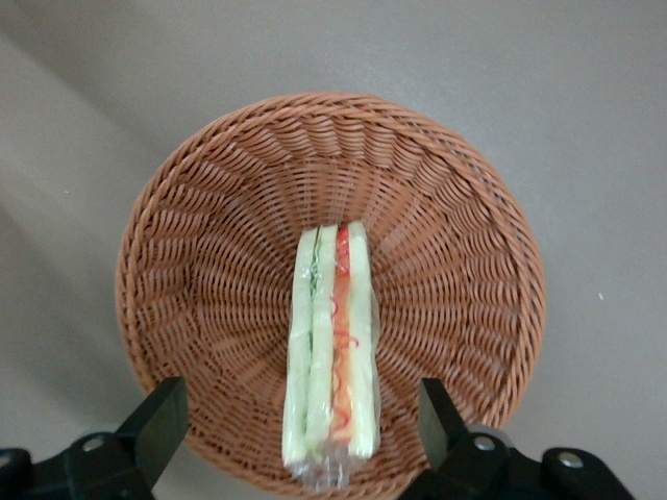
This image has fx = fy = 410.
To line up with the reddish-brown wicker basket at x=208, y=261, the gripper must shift left.
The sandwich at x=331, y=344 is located 74 millimeters from the end effector's fingertips.
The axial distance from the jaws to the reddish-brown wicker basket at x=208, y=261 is 164 millimeters.
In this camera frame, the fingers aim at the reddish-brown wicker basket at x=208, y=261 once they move up.
